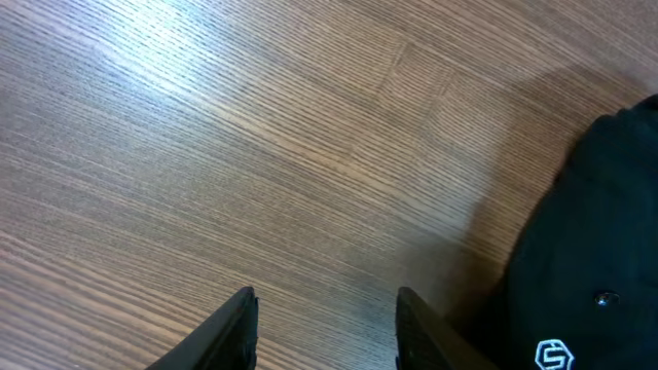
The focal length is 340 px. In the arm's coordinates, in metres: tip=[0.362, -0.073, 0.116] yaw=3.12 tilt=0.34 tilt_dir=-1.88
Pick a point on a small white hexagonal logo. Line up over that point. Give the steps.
Small white hexagonal logo: at (556, 356)
Where the gripper would land: (309, 211)
Gap right in the picture ≈ 0.146 m
Gap up in the picture ≈ -0.080 m
Picture right, in the arm's axes = (cos(yaw), sin(yaw)) = (cos(3.12), sin(3.12)) = (-1.000, 0.022)
Picture up, in the arm's axes = (-sin(yaw), cos(yaw)) = (-0.022, -1.000)
Move = gap right * picture right + gap up * picture up = 0.146 * (-1.000, 0.022) + (-0.080) * (-0.022, -1.000) = (-0.144, 0.083) m
New position = tip + move = (0.362, -0.073) + (-0.144, 0.083) = (0.218, 0.010) m
Distance to move = sqrt((-0.144)^2 + 0.083^2) = 0.166 m
Lined up before moving (within 0.02 m)? 0.166 >= 0.02, so no
